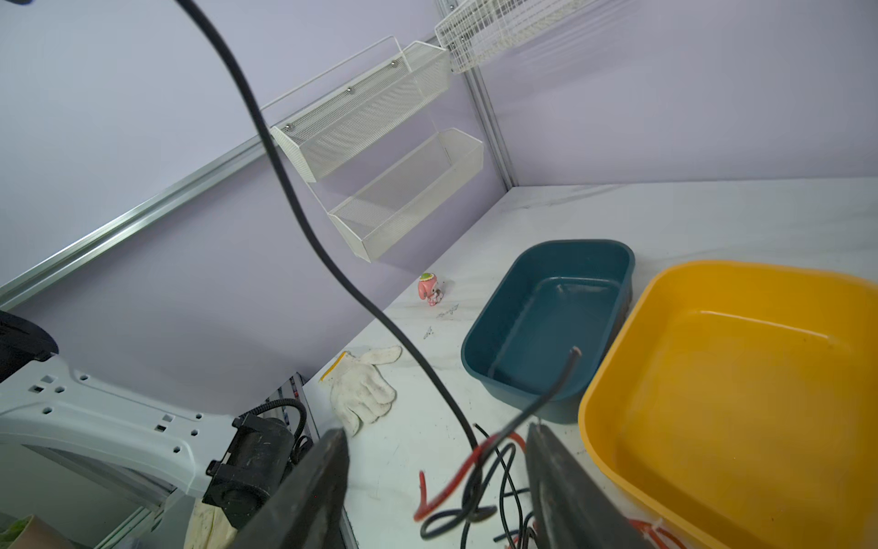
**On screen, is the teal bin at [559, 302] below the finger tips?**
no

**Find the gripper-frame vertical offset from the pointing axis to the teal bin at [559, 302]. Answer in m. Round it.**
down by 0.17 meters

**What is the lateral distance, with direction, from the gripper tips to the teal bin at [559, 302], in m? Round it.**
right by 0.19 meters

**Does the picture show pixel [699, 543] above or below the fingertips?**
below

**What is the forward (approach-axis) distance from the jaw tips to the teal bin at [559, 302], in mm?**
about 326 millimeters

